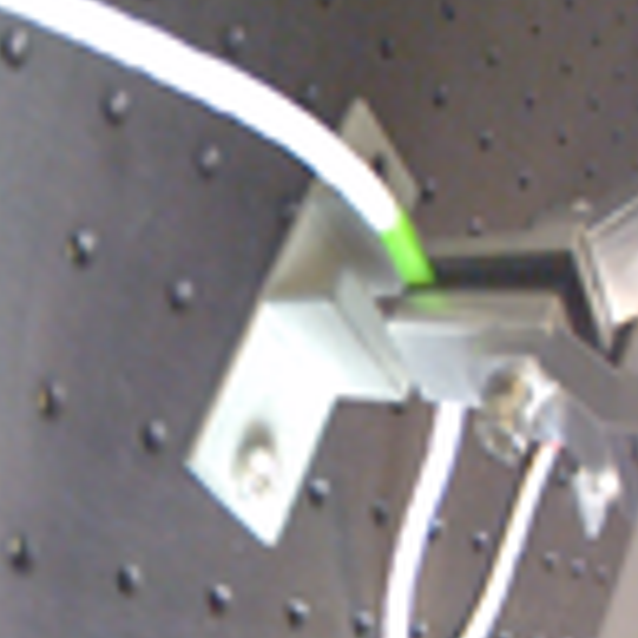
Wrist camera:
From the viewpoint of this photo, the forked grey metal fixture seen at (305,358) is 0.17 metres away.
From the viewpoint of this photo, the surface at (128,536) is 0.14 metres away.
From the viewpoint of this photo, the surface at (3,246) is 0.13 metres away.
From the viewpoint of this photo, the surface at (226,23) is 0.16 metres away.
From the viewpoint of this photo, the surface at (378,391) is 0.17 metres away.
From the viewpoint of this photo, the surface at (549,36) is 0.26 metres away.
